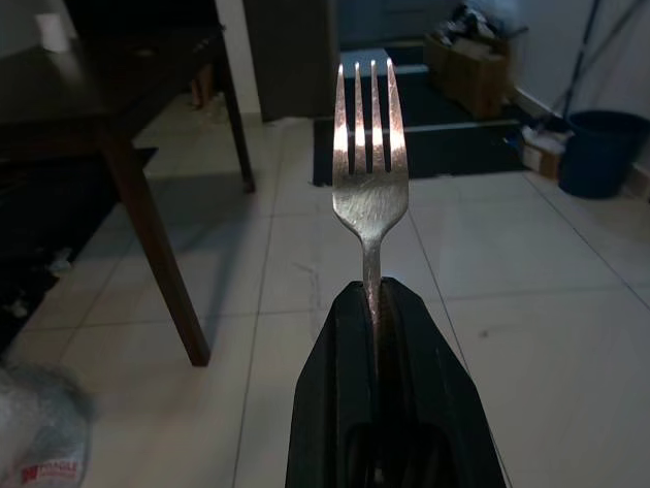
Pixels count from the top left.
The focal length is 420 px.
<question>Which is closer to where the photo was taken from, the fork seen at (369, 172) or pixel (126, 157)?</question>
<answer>fork seen at (369, 172)</answer>
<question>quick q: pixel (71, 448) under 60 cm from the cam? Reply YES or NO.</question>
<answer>NO</answer>
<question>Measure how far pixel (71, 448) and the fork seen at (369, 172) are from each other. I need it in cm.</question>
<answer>108.9</answer>
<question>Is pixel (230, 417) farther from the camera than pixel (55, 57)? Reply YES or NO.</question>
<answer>NO</answer>
